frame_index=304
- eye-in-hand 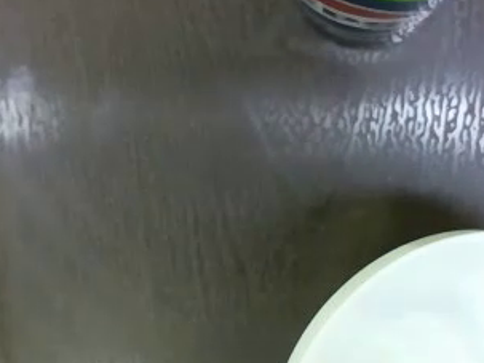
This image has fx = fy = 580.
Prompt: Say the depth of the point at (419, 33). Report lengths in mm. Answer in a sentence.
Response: Its depth is about 197 millimeters.

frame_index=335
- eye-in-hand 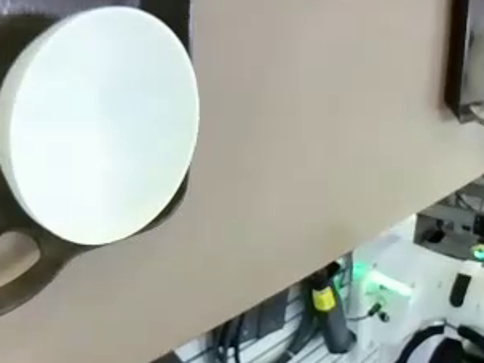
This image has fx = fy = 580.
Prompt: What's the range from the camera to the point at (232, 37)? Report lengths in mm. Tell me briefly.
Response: Depth: 429 millimeters.

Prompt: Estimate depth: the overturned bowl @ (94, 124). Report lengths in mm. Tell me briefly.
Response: Around 287 millimeters.

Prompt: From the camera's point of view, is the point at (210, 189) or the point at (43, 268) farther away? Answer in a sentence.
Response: That would be the point at (210, 189).

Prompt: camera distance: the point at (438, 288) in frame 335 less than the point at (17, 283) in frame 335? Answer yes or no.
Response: No

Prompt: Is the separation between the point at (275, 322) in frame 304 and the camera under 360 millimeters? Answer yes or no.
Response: Yes

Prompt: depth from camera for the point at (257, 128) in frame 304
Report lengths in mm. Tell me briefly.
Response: Estimated at 205 millimeters.

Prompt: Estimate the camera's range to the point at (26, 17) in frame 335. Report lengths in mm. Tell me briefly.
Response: Somewhere near 276 millimeters.

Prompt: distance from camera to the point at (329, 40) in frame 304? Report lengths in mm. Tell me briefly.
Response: Somewhere near 200 millimeters.

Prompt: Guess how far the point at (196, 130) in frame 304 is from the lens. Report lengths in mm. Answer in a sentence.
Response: Its depth is about 206 millimeters.

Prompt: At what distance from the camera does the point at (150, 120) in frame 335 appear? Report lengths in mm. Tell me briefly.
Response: 313 millimeters, roughly.

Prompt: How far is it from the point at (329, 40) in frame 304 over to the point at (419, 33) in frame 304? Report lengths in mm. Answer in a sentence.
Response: It comes to 32 millimeters.

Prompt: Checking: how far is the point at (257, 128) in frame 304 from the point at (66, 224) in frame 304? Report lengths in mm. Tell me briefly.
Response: roughly 81 millimeters

